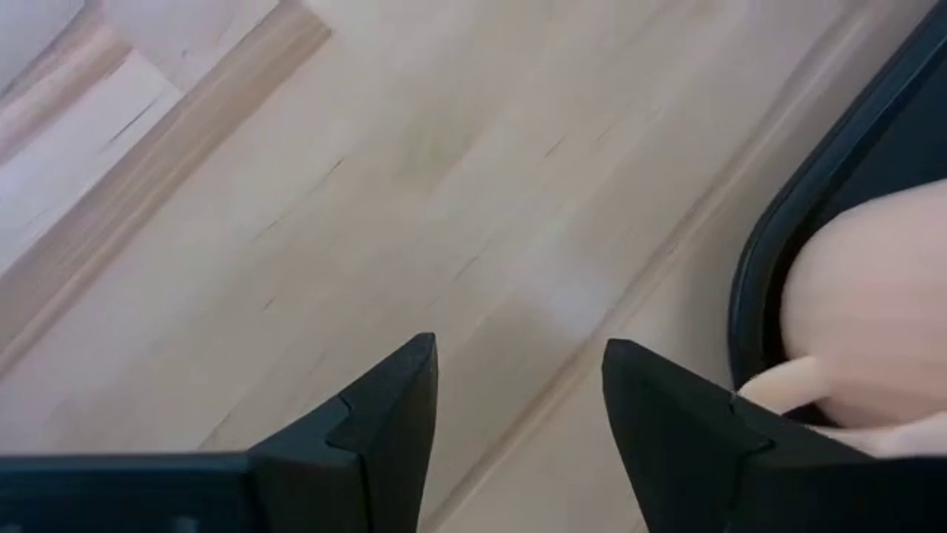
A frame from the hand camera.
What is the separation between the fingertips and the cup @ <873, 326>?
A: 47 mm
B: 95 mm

B

